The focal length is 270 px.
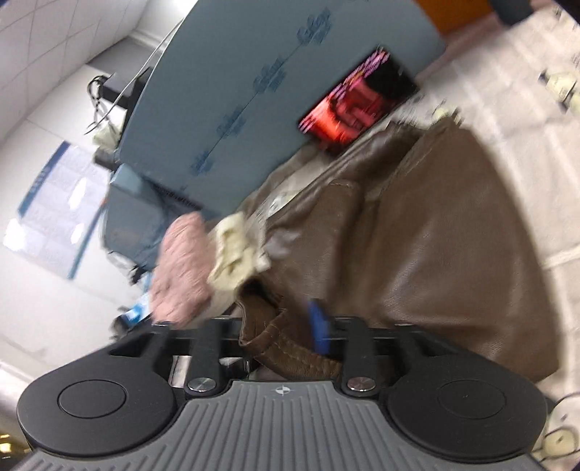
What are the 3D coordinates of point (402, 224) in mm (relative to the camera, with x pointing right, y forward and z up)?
(83, 178, 14)

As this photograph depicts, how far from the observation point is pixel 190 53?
0.257m

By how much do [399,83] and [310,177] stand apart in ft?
0.563

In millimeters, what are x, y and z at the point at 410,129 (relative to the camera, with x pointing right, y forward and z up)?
(115, 210, 104)

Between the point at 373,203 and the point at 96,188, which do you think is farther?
the point at 96,188

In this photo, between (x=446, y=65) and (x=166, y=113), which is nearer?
(x=446, y=65)

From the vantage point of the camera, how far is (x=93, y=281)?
7.098ft

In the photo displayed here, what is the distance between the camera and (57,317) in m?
1.851

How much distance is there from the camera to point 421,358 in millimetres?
64

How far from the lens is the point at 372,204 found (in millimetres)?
223

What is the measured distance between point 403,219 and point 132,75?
4.034 meters

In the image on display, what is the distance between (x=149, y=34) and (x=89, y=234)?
10.186 feet

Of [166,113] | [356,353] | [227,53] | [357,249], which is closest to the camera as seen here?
[356,353]

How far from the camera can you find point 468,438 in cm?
3.3

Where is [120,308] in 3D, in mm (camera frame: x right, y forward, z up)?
(-1609, 2270, -637)

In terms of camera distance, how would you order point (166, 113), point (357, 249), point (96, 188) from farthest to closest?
point (96, 188)
point (166, 113)
point (357, 249)

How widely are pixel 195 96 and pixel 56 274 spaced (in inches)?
106.22

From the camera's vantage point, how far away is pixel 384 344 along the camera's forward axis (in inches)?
3.23

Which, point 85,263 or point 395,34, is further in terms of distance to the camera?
point 85,263

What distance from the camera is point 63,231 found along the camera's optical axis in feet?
6.722

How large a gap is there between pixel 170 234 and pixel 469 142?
41.2 centimetres

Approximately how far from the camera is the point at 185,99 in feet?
1.009

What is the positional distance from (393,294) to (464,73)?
0.259 metres
